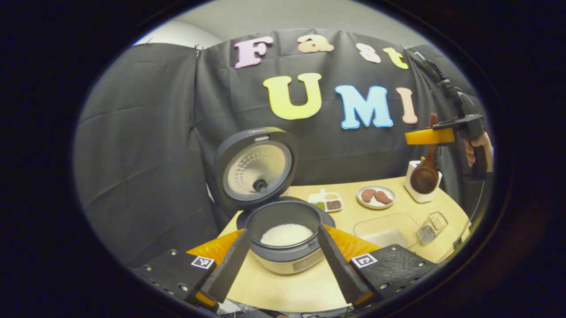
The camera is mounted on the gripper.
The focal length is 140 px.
the rice cooker at (283, 240) → pixel (232, 118) length	828 mm
sensor-to-rice cooker at (283, 240) distance	373 mm
camera depth of pixel (241, 91)	782 mm
line length pixel (215, 252) to pixel (326, 252)	95 mm
pixel (232, 118) distance to camera	838 mm
camera range gap pixel (238, 96) over pixel (326, 252)	693 mm
viewer distance to pixel (221, 70)	743 mm
depth separation pixel (215, 252) to pixel (176, 110)	607 mm
